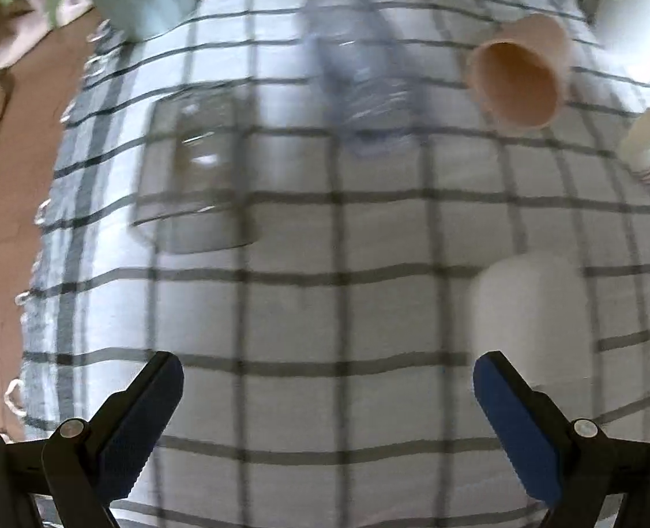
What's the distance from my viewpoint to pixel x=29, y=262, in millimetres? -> 225
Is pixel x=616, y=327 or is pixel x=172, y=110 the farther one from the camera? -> pixel x=172, y=110
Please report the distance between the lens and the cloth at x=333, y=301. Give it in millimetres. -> 205
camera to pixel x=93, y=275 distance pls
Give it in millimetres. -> 214
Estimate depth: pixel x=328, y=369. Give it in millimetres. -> 195
